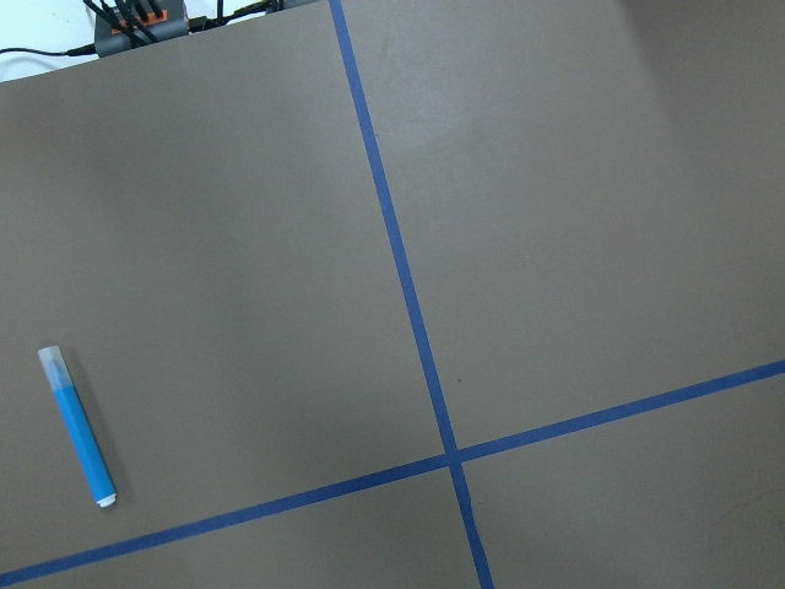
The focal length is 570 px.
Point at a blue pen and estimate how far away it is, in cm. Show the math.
Position in the image: (61, 383)
Edge pixels: (47, 347), (108, 505)
Apparent size = √((108 − 47)² + (505 − 347)²) = 169 px
Actual size ≈ 13.3 cm
Depth = focal length × actual size ÷ apparent size = 570 × 13.3 ÷ 169 = 44.9 cm
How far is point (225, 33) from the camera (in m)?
0.484
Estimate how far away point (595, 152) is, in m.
0.469
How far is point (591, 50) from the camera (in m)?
0.479
